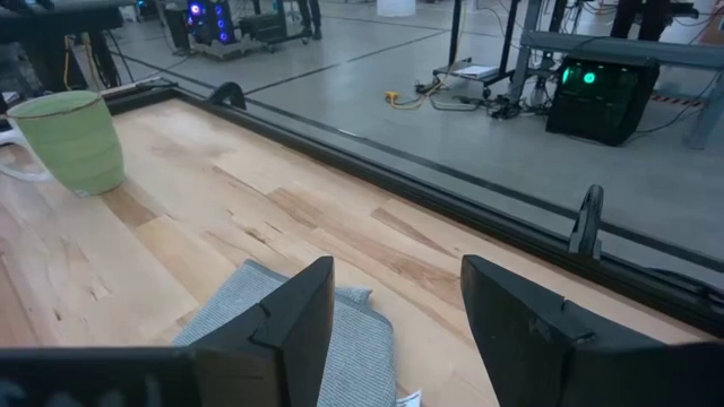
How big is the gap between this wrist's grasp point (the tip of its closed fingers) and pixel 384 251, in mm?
235

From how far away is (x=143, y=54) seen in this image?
15.558 ft

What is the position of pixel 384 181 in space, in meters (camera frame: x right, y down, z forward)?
(0.024, -0.027, 0.432)

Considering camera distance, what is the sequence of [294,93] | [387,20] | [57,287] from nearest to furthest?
[57,287] → [294,93] → [387,20]

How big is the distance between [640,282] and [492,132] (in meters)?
2.366

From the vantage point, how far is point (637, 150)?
2.186 m

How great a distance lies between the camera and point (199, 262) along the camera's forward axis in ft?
1.107

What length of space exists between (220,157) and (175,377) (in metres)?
0.513

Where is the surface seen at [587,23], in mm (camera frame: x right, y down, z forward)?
(1654, -1341, 2681)

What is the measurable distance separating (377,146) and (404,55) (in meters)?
2.229

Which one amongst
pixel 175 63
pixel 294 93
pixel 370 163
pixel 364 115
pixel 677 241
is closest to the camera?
pixel 370 163

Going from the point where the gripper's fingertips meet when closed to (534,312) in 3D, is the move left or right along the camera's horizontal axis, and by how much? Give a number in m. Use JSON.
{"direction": "right", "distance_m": 0.022}

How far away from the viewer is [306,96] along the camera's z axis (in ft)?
10.517

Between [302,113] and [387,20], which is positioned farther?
[387,20]

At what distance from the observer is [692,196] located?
178.8cm

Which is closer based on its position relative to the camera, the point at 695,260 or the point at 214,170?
the point at 214,170

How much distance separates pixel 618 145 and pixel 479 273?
8.822 ft

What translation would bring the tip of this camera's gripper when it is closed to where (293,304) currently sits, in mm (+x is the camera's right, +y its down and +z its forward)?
(-25, 2, -35)

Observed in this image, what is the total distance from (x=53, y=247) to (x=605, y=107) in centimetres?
263.0

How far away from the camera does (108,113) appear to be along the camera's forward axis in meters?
0.409

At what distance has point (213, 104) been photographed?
640 mm

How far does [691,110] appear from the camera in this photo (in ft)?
8.272

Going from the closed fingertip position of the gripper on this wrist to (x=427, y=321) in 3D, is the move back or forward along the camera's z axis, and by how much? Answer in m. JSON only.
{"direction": "forward", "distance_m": 0.167}

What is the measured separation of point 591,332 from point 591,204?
31.2 centimetres

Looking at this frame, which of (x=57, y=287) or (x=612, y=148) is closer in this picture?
(x=57, y=287)

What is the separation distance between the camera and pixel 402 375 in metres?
0.242

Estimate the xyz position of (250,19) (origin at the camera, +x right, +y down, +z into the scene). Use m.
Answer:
(-1.328, -2.178, 4.292)
